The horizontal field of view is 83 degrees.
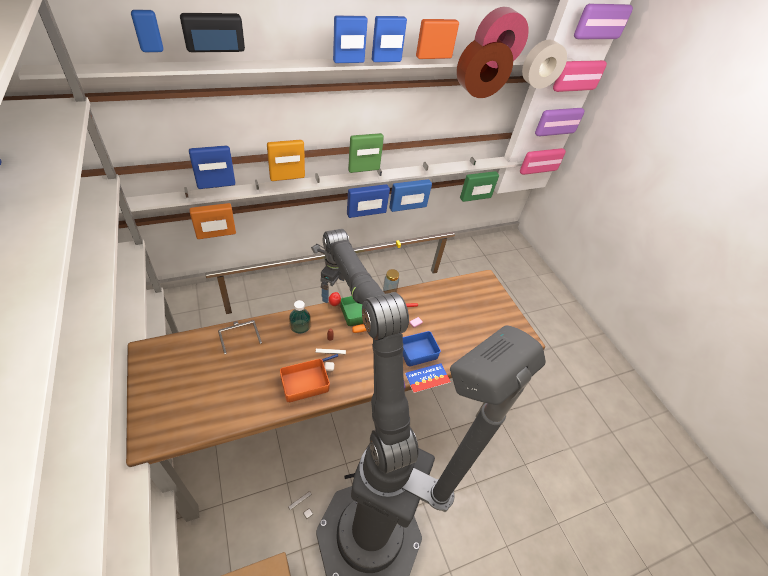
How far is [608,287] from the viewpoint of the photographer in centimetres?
288.0

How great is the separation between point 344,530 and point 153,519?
75.8 cm

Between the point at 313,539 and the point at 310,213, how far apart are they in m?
1.841

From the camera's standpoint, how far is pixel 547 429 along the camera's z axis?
2.451m

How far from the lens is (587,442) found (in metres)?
2.426

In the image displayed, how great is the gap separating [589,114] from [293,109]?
1.862 meters

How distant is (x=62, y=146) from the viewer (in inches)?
52.63

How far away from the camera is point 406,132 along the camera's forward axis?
2620 mm

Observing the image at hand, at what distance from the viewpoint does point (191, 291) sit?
2820mm

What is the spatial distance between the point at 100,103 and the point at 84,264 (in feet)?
3.085

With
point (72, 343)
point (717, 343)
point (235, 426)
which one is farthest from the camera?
point (717, 343)

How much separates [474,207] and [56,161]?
2.650 m

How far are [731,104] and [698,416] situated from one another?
65.02 inches

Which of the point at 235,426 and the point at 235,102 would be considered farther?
the point at 235,102

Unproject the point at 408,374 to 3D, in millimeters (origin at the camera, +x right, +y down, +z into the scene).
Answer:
(96, 338, 1689)

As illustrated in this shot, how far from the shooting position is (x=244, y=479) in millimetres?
2091

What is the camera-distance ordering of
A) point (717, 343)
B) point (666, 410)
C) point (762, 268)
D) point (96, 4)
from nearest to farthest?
point (96, 4), point (762, 268), point (717, 343), point (666, 410)

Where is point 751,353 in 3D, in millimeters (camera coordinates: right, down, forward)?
(1811, 323, 2133)

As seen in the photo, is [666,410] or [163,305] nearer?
[163,305]

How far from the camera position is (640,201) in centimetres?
254.2

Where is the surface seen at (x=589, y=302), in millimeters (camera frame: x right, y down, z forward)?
(1454, 103, 3062)

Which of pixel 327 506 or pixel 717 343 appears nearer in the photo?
pixel 327 506

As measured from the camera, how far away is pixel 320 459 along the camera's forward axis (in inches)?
86.43
